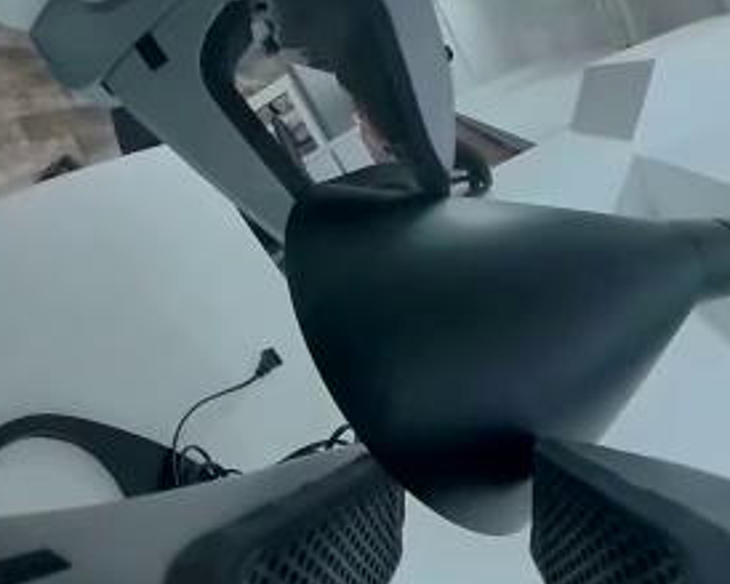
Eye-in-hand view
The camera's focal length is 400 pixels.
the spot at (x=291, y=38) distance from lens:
0.146 meters
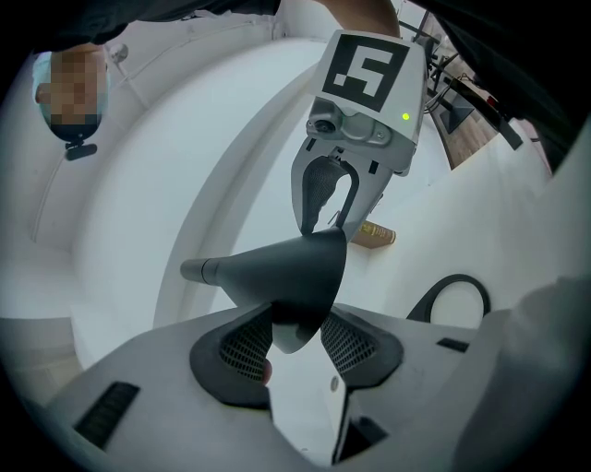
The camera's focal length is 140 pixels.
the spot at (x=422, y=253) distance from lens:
0.291 meters
